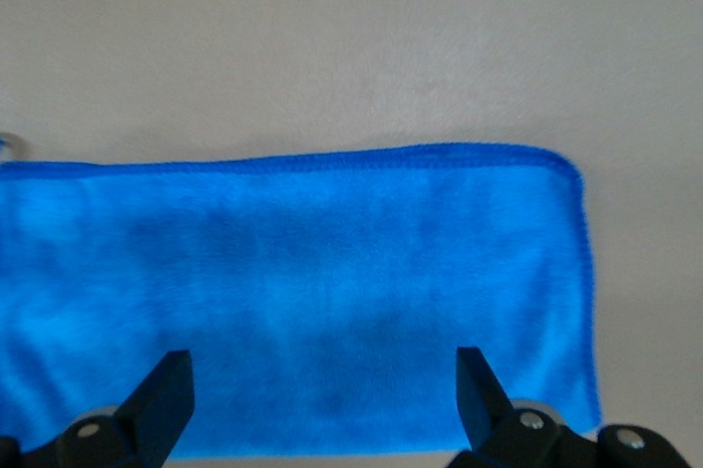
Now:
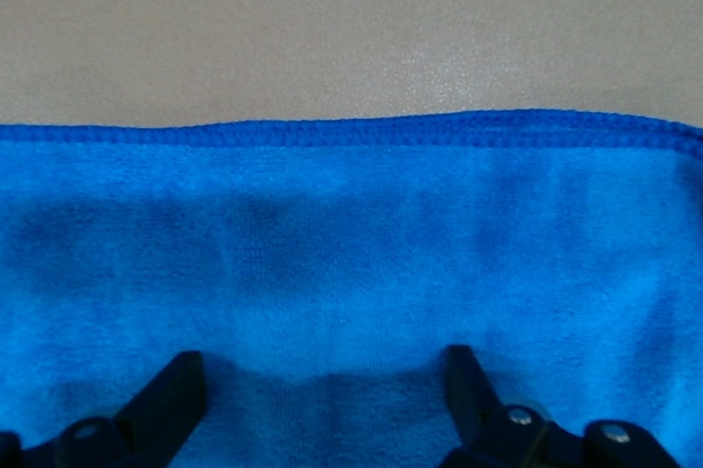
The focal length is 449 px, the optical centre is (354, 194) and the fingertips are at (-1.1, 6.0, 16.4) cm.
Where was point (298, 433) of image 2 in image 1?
[308, 354]
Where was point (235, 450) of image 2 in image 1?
[267, 366]
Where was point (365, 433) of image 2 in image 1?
[352, 354]
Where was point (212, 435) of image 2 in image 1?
[252, 357]
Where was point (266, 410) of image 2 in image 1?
[286, 339]
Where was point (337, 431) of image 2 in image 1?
[333, 353]
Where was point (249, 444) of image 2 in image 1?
[276, 362]
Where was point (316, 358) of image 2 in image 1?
[319, 306]
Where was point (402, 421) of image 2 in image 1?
[376, 346]
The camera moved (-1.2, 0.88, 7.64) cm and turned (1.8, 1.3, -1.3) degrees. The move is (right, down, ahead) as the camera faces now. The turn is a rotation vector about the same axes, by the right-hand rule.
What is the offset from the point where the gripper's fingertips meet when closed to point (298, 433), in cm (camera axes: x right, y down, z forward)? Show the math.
Match in image 1: (308, 354)
Lens distortion: small
Without the rotation = (308, 354) rotated by (-1.8, -1.3, 1.3) degrees = (293, 369)
Disparity in y = 369 − 433 = -64 px
Pixels from centre = 369 − 194 = 175 px
Depth = (focal length × move down − pixels from centre × move ahead) / disparity = (449 × 0.88 − 175 × 7.64) / (-64) = (395.12 − 1337) / (-64) = -941.88 / (-64) = 14.7 cm
Right of the camera = (x − centre x) × depth / focal length = (298 − 354) × 14.7 / 449 = -1.8 cm
Down from the camera = (y − centre y) × depth / focal length = (433 − 194) × 14.7 / 449 = 7.8 cm
From the fingertips = (right, down, depth) − fingertips = (-1.8, 7.8, 14.7) − (-1.1, 6.0, 16.4) = (-0.7, 1.8, -1.7) cm
Would closing now pinch that exact spot? maybe
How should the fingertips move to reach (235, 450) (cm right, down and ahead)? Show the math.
Match in image 1: (267, 366)
Lens distortion: small
Without the rotation = (267, 366) rotated by (-1.8, -1.3, 1.3) degrees = (251, 381)
Disparity in y = 381 − 450 = -69 px
Pixels from centre = 381 − 194 = 187 px
Depth = (focal length × move down − pixels from centre × move ahead) / disparity = (449 × 0.88 − 187 × 7.64) / (-69) = (395.12 − 1428.68) / (-69) = -1033.56 / (-69) = 15.0 cm
Right of the camera = (x − centre x) × depth / focal length = (235 − 354) × 15.0 / 449 = -4.0 cm
Down from the camera = (y − centre y) × depth / focal length = (450 − 194) × 15.0 / 449 = 8.6 cm
From the fingertips = (right, down, depth) − fingertips = (-4.0, 8.6, 15.0) − (-1.1, 6.0, 16.4) = (-2.9, 2.6, -1.4) cm
Would closing now pinch that exact spot? no
